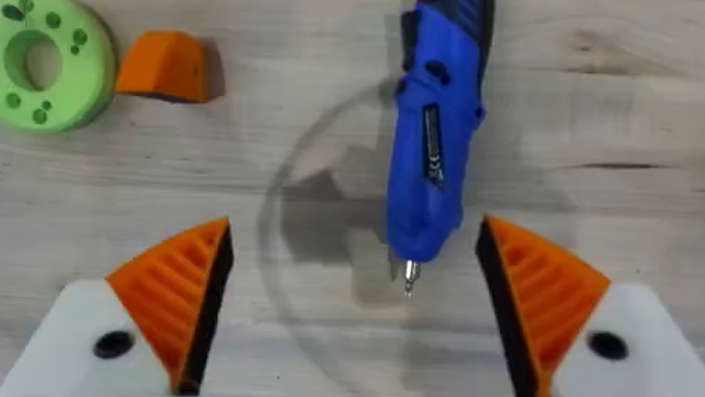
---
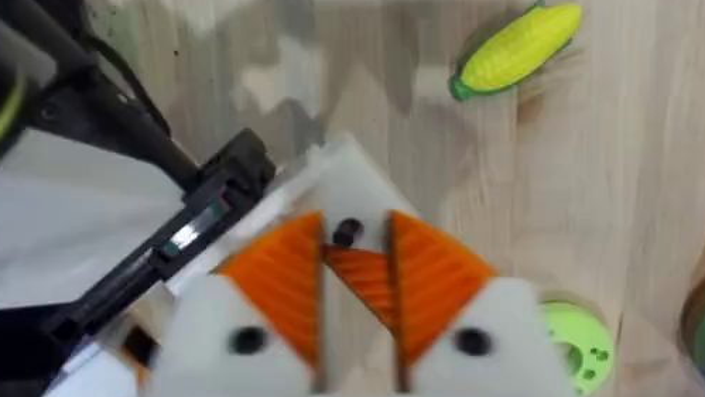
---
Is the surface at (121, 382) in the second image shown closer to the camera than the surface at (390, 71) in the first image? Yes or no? yes
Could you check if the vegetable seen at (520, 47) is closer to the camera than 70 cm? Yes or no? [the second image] yes
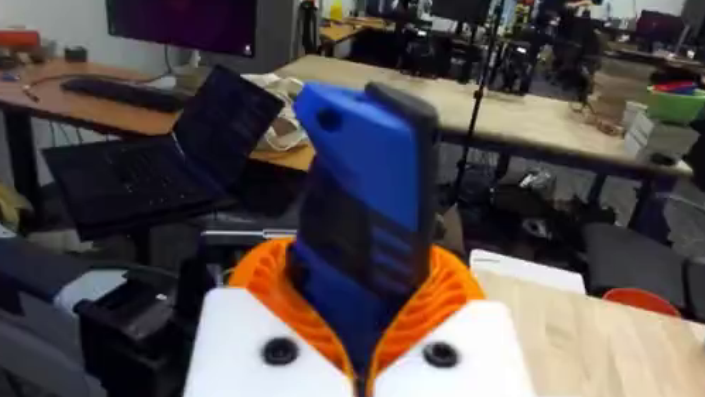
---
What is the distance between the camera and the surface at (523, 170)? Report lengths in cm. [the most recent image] 332.3
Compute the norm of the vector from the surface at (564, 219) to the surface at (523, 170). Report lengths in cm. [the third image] 91.1
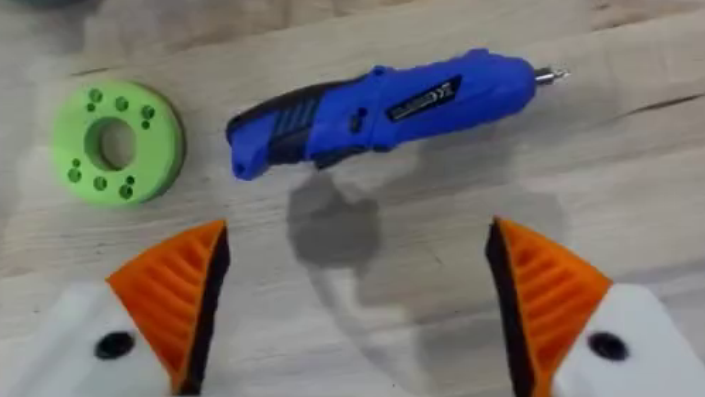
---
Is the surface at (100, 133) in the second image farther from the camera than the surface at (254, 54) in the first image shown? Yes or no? no
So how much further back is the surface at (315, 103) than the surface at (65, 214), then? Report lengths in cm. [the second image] 22.5
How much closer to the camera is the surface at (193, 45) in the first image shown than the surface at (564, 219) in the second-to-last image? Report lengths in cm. 214.4
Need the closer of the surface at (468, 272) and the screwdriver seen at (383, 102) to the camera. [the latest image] screwdriver seen at (383, 102)
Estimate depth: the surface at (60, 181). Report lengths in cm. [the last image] 38.1
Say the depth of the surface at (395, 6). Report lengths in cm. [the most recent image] 36.2
